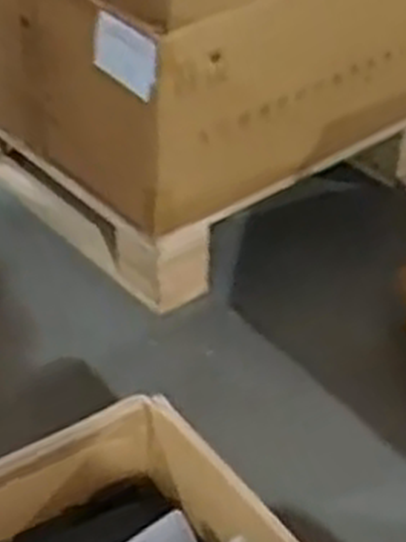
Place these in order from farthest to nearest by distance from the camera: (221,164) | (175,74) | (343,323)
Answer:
(343,323) > (221,164) > (175,74)

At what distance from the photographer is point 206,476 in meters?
0.85

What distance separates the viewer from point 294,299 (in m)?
1.62

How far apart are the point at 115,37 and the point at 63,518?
57.2 cm

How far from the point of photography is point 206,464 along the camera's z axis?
0.84 metres

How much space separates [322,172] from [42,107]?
1.524ft

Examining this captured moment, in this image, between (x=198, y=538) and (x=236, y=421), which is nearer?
(x=198, y=538)

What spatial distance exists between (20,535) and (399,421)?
82.5 centimetres

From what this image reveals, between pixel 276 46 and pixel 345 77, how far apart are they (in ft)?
0.62

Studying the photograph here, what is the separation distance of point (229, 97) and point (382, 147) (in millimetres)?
471

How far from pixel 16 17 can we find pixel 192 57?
0.30m

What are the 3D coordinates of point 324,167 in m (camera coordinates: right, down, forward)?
(0.190, -0.161, 1.607)

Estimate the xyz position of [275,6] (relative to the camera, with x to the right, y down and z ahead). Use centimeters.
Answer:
(8.4, -31.1, 122.7)

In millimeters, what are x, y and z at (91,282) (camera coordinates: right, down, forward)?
(-178, 19, 1588)

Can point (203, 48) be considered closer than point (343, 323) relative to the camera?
Yes

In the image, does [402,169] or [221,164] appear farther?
[402,169]

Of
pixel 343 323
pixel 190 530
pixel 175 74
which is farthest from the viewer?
pixel 343 323

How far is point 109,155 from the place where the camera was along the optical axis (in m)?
1.32

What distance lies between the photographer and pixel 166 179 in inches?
49.62

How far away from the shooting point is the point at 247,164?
4.432 ft

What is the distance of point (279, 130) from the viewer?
1.37 meters

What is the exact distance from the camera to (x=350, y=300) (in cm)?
162.5

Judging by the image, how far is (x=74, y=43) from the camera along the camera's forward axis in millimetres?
1269
